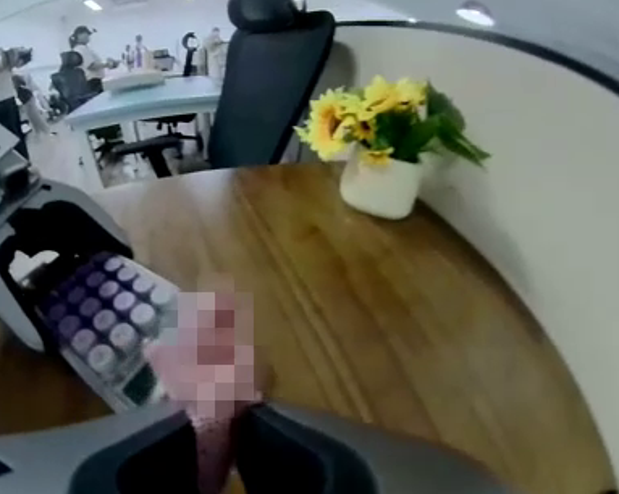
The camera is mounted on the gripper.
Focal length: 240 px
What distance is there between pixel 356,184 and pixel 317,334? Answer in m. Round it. 0.22 m
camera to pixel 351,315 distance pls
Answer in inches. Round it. 8 in
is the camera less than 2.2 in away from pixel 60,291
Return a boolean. False
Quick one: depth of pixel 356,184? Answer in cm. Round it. 33 cm
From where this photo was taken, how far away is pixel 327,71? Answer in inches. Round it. 22 in
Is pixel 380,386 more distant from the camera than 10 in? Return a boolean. False
